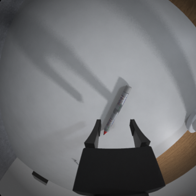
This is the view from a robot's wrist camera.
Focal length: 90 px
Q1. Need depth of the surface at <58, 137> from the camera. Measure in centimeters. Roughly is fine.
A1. Close to 27 cm.

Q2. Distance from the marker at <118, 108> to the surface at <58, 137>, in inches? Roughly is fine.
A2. Roughly 9 in in a straight line.

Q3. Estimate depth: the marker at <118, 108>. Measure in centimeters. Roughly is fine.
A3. Roughly 19 cm from the viewpoint.

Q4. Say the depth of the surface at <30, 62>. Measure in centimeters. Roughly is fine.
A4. That's 20 cm.

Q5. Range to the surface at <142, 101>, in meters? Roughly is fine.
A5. It's 0.19 m away.

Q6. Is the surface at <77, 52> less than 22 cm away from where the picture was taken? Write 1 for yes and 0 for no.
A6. 1

